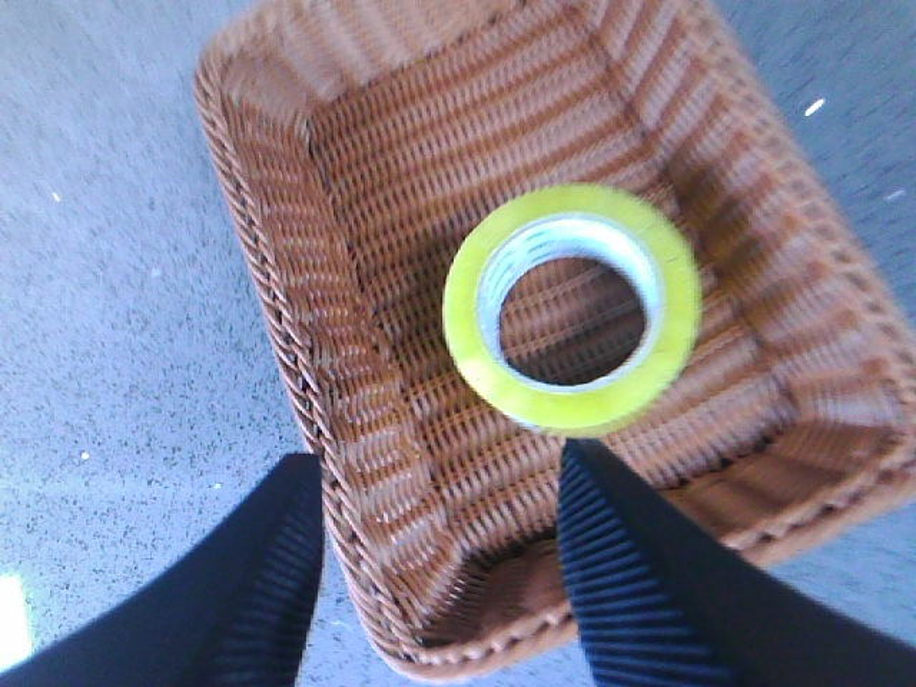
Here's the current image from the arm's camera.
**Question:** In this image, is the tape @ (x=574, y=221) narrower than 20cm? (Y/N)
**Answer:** Y

